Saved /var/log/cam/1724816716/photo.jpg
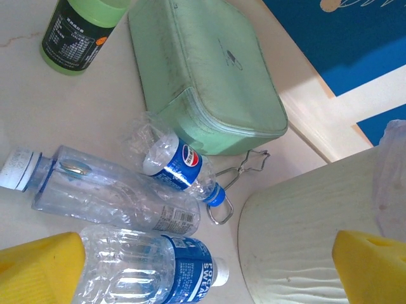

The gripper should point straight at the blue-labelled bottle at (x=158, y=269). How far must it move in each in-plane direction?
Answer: 0.039 metres left, 0.106 metres down
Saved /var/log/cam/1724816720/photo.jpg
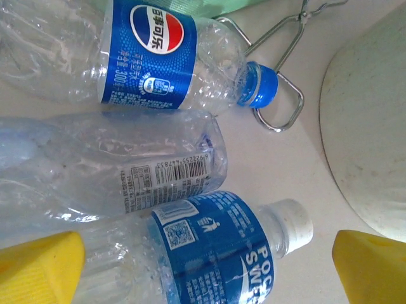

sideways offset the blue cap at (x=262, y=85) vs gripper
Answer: 0.037 metres right
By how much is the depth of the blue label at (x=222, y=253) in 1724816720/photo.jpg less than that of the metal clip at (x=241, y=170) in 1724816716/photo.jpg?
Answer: 0.312 metres
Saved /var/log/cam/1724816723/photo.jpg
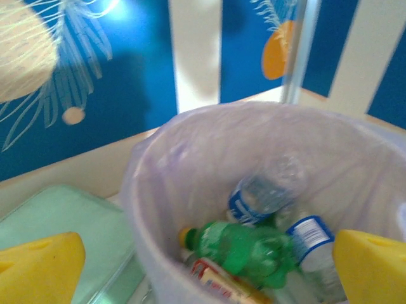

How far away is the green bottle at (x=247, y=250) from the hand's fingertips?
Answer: 0.193 metres
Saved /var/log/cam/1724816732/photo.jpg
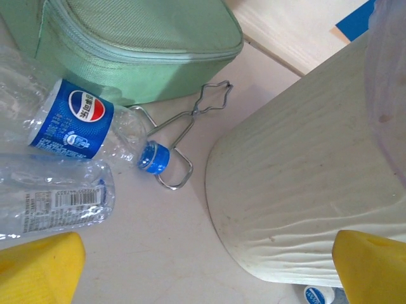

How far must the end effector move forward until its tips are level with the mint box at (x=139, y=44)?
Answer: 0.144 metres
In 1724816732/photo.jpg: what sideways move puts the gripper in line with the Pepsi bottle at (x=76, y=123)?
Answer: 0.092 metres left
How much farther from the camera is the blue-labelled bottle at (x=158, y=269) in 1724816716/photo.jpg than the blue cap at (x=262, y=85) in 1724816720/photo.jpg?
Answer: 0.042 metres
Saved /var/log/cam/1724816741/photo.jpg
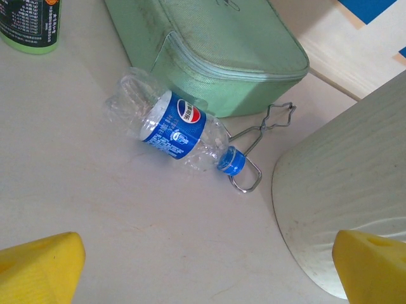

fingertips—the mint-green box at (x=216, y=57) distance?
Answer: 0.192 metres
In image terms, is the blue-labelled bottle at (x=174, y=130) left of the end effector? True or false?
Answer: true
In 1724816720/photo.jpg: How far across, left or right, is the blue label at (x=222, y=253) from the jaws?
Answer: 0.007 metres right
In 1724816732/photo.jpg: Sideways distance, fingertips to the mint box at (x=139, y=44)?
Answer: 0.053 metres left
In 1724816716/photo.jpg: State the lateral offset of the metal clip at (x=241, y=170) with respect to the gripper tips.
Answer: 0.059 metres right
